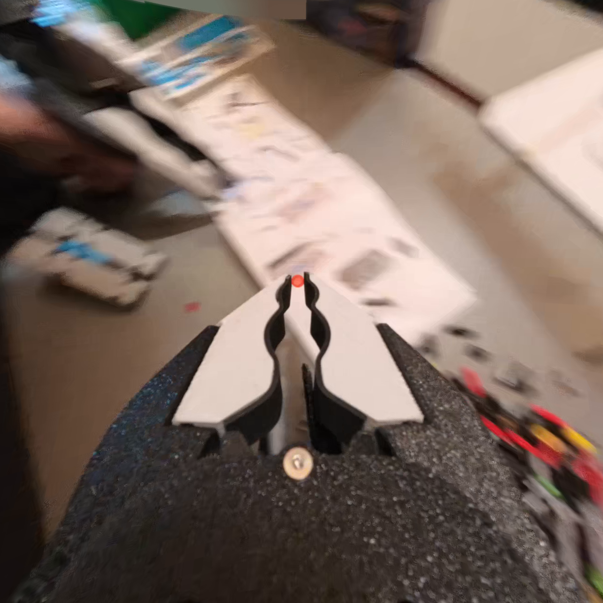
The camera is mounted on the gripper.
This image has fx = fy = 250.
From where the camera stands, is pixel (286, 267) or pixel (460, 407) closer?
Pixel (460, 407), by the look of it.
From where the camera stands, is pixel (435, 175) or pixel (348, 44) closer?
Pixel (435, 175), by the look of it.
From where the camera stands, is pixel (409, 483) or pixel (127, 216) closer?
Pixel (409, 483), by the look of it.
